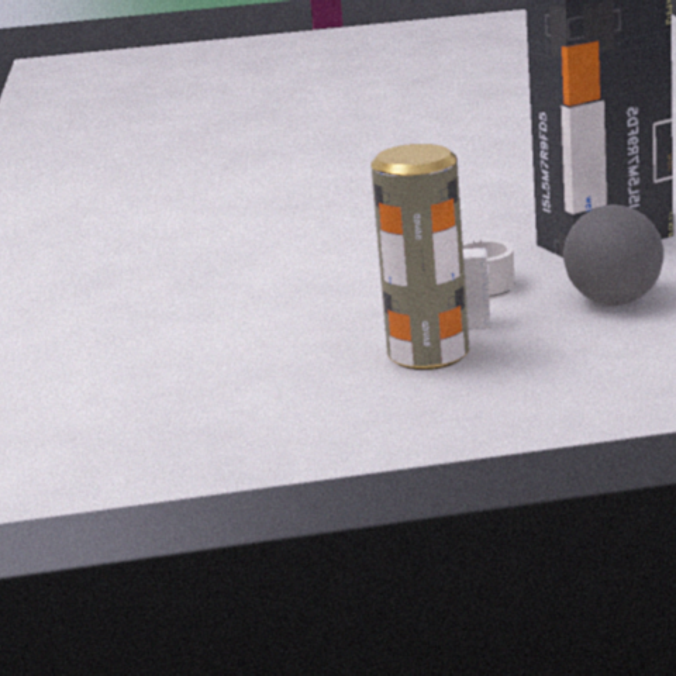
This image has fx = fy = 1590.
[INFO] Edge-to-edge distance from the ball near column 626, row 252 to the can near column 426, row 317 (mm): 85
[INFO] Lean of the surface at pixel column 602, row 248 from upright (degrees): 28
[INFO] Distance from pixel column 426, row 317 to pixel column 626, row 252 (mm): 147
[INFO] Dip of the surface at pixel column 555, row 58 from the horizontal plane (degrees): 90
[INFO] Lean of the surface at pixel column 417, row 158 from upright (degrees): 89
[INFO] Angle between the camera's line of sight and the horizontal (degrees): 23
